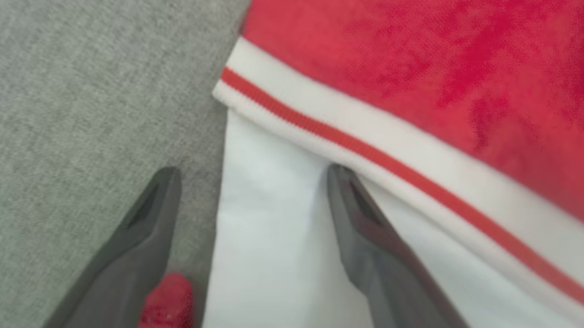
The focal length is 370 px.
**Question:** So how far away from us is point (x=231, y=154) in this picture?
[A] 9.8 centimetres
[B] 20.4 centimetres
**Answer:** A

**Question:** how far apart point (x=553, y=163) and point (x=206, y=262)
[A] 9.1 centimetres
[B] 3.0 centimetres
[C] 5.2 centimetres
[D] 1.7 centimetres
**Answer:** A

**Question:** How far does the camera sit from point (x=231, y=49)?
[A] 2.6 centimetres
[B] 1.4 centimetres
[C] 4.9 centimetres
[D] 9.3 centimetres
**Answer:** D

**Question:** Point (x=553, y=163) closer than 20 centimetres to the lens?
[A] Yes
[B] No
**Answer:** A

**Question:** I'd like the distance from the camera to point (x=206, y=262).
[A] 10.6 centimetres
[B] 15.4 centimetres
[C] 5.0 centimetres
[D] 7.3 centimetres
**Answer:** A

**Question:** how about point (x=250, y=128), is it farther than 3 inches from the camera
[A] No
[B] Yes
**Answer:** B

